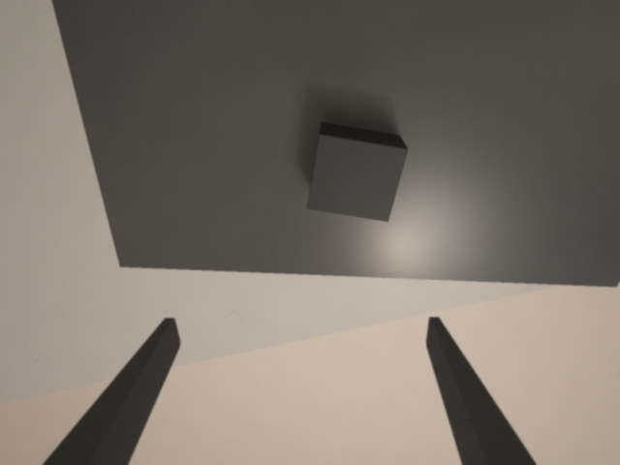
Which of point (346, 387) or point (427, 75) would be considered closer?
point (427, 75)

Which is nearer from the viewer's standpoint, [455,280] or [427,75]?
[427,75]

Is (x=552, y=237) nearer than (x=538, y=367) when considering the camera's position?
Yes

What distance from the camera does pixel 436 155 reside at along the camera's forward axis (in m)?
0.44

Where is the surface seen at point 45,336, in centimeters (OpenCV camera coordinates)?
(-41.5, 16.3, 60.8)

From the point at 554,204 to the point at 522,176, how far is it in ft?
0.18

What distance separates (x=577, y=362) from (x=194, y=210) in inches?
63.01

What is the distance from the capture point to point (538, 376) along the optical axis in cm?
150.8

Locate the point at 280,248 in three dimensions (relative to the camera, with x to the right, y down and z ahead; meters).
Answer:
(-0.039, 0.021, 0.508)

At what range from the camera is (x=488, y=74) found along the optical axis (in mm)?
398

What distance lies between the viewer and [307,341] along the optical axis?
4.920ft

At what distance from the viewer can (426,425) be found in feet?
5.50

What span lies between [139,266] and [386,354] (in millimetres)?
1183

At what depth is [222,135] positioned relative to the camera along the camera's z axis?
1.457 ft

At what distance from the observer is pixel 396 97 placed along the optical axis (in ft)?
1.36

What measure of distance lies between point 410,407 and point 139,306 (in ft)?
4.61

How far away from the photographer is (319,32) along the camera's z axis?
390 mm

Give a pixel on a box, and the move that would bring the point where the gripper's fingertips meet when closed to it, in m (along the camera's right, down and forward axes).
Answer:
[356,171], offset (0.051, -0.094, 0.263)
